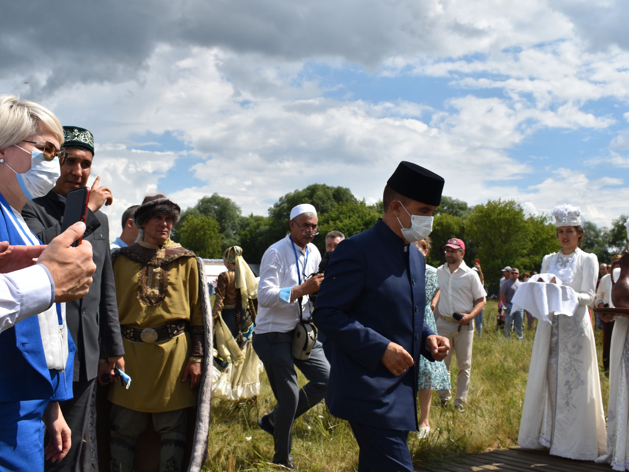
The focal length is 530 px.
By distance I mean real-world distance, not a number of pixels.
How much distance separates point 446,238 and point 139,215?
5852 centimetres

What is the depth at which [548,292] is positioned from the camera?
4.95 meters

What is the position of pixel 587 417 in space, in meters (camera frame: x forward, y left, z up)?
(4.91, -2.54, -1.69)

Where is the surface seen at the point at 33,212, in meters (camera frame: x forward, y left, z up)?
(2.79, 1.44, 0.12)

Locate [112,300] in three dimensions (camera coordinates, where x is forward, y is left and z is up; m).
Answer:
(3.33, 1.24, -0.40)

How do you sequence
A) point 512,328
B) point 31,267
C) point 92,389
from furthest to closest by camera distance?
point 512,328 > point 92,389 > point 31,267

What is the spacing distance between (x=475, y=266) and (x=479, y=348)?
208 centimetres

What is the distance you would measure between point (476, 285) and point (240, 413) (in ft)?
11.5

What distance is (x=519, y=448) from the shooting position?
17.3ft

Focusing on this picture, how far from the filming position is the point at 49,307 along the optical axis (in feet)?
4.84

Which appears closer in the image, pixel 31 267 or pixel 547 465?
pixel 31 267

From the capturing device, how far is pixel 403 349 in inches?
98.0

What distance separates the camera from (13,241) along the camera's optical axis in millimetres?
1821

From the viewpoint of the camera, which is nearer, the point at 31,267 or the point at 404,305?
the point at 31,267

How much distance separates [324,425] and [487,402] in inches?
88.0

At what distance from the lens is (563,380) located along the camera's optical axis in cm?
504

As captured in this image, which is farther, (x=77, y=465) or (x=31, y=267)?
(x=77, y=465)

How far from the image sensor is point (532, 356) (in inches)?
212

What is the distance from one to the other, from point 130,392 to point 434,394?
14.6 feet

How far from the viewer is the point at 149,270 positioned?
3.70 m

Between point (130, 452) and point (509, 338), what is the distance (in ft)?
33.6

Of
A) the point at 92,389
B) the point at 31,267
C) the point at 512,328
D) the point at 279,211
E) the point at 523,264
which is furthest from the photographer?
the point at 279,211

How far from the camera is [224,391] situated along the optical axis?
6.15 m
